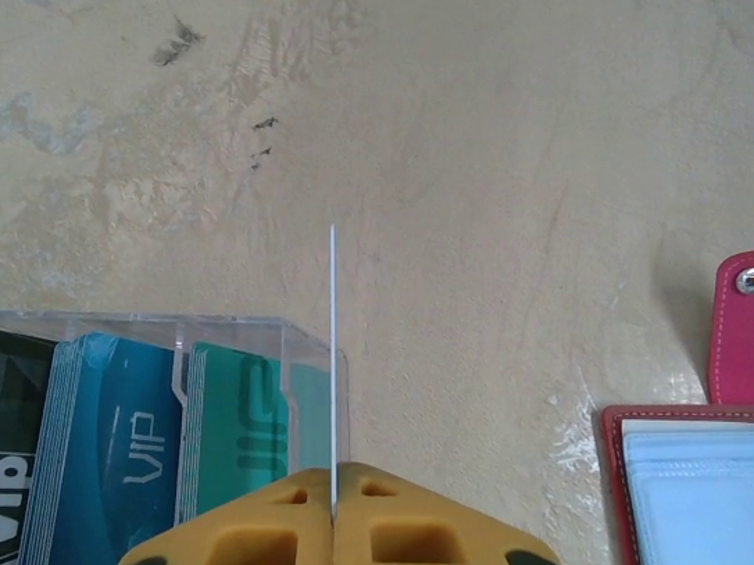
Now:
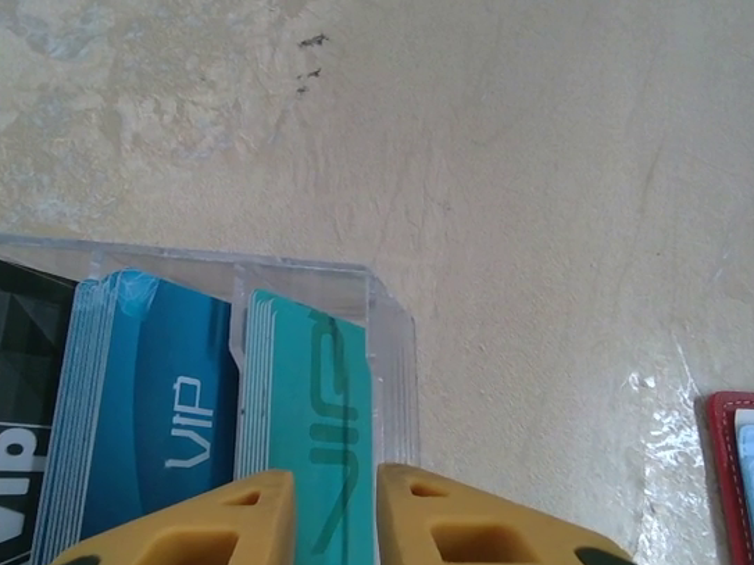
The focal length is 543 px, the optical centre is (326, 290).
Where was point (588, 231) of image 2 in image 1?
[499, 271]
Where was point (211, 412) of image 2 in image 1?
[163, 439]
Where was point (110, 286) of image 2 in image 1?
[79, 346]
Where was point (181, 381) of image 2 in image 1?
[137, 415]
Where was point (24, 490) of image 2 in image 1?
[18, 503]
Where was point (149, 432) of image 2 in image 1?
[110, 456]
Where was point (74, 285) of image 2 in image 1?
[54, 346]
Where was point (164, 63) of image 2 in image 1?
[143, 152]
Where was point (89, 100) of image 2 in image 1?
[83, 187]
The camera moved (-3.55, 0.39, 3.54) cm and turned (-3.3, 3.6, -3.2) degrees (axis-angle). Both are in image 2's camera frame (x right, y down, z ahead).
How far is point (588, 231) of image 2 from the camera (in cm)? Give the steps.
In image 1: (499, 271)
Lens distortion: small
Without the rotation = (499, 271) rotated by (3.3, -3.6, 3.2) degrees = (464, 249)
Shift in x = 464 - 588 = -124 px
Pixels from centre = 464 - 326 = 138 px
Depth = (focal length × move right - pixels from centre × move ahead) / shift = (543 × (-3.55) - 138 × 3.54) / (-124) = (-1927.65 - 488.52) / (-124) = -2416.17 / (-124) = 19.5 cm
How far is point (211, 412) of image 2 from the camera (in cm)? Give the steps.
In image 1: (163, 439)
Lens distortion: small
Without the rotation = (163, 439) rotated by (3.3, -3.6, 3.2) degrees = (120, 398)
Shift in x = 120 - 211 = -91 px
Pixels from centre = 120 - 326 = -206 px
Depth = (focal length × move right - pixels from centre × move ahead) / shift = (543 × (-3.55) - (-206) × 3.54) / (-91) = (-1927.65 - (-729.24)) / (-91) = -1198.41 / (-91) = 13.2 cm
